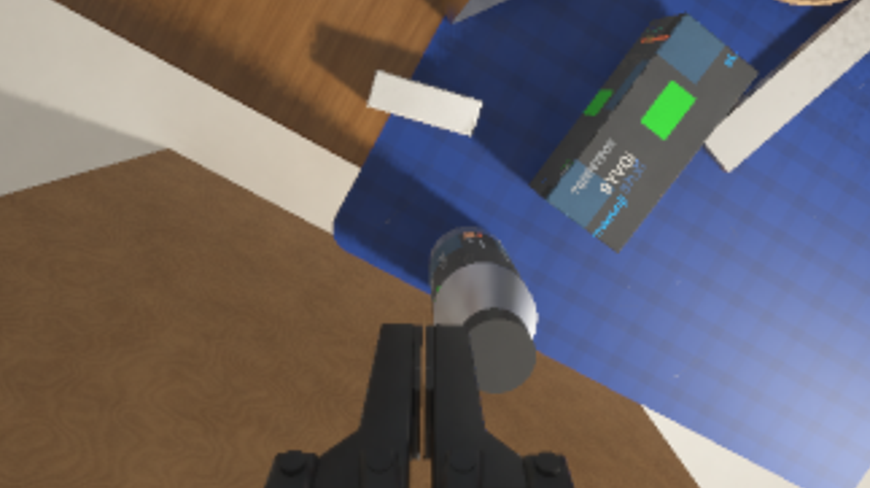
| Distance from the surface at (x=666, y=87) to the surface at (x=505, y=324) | 0.148 m |
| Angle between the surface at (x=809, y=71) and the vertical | 89 degrees |
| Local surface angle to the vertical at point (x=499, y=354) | 90 degrees |
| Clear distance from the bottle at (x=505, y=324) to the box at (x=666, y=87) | 0.034 m |
